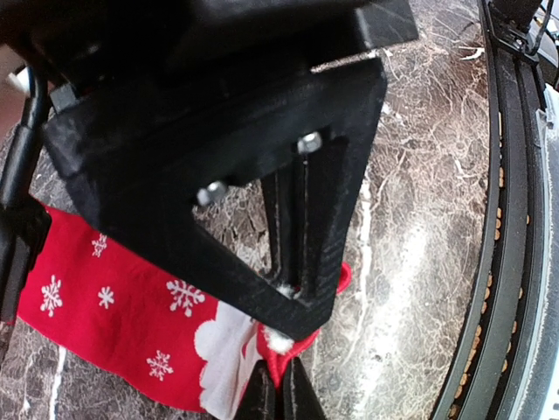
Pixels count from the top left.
how far away is the red Santa sock seen at (114, 302) from the camera in this shot 14.7 centimetres
Which object has the greater depth, the point at (28, 287) or the point at (516, 206)? the point at (516, 206)
What distance separates the point at (28, 287) from the red Santa sock seen at (114, 302)? 7.0 centimetres
nearer the camera? the point at (486, 43) or the point at (55, 204) the point at (55, 204)
How far is it from the point at (55, 204) over to the point at (370, 257)? 21.6 centimetres
I'd like to know the distance between the point at (23, 322) and the point at (486, 43). 50.7 centimetres
Straight-line distance, the point at (421, 346) to the point at (516, 206)? 12.7 centimetres
What's the z-distance of the point at (421, 346) from the camera? 13.8 centimetres
